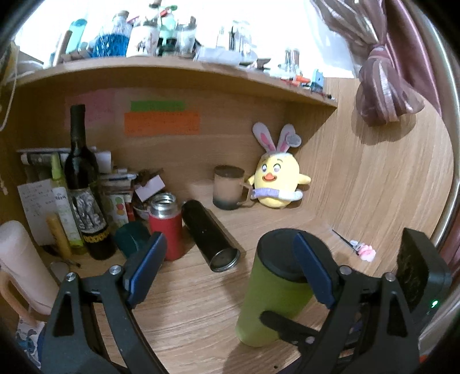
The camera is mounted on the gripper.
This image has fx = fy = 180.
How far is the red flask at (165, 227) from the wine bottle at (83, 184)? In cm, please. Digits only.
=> 16.2
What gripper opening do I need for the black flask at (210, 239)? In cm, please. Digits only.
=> 6.0
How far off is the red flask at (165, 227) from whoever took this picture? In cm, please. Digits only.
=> 28.1
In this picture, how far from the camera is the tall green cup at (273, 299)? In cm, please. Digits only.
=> 11.2
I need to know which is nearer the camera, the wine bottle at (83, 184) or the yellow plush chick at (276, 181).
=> wine bottle
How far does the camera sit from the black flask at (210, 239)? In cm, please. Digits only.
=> 31.7
